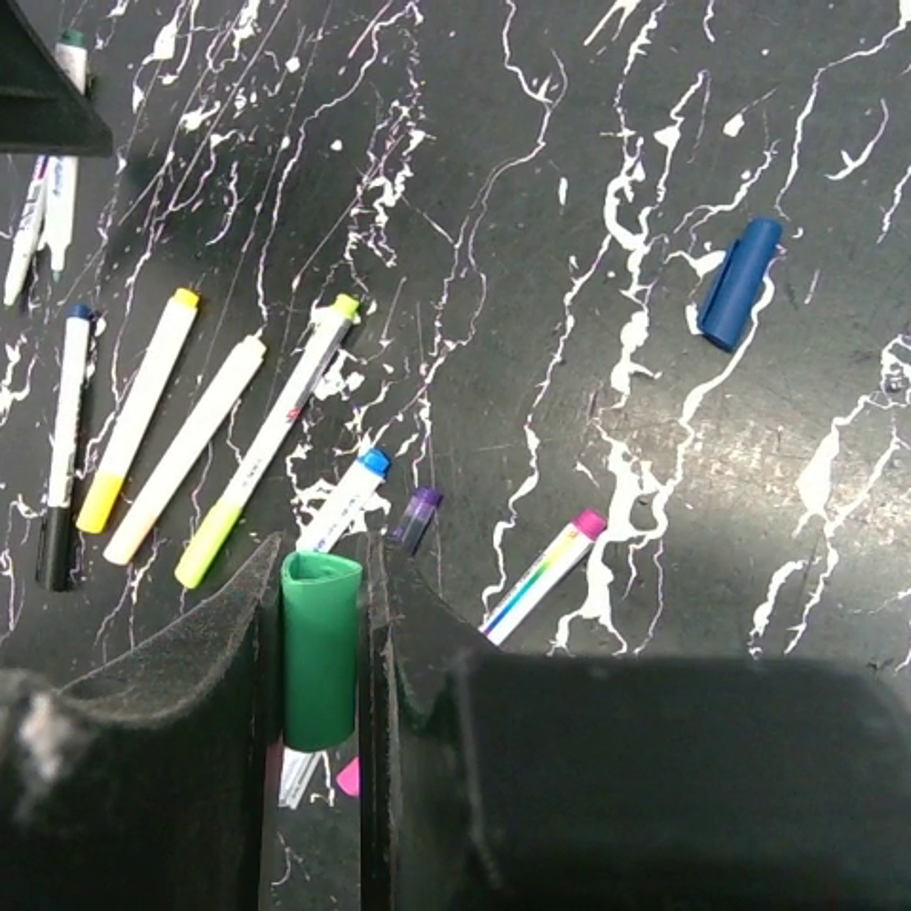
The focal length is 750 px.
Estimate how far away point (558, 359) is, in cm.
27.1
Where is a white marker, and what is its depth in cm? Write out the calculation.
Pixel: (175, 321)
Endpoints: (87, 530), (188, 291)
Size in pixels = √((188 - 87)² + (530 - 291)²) = 259 px
Actual size ≈ 12.1 cm
Depth = focal length · actual size / size in pixels = 750 · 12.1 / 259 = 35.0 cm
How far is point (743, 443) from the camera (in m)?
0.24
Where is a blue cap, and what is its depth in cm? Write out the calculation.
Pixel: (724, 314)
Endpoints: (713, 341), (770, 218)
Size in pixels = √((770 - 713)² + (341 - 218)²) = 136 px
Actual size ≈ 4.2 cm
Depth = focal length · actual size / size in pixels = 750 · 4.2 / 136 = 23.2 cm
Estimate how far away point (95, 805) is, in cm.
4.2
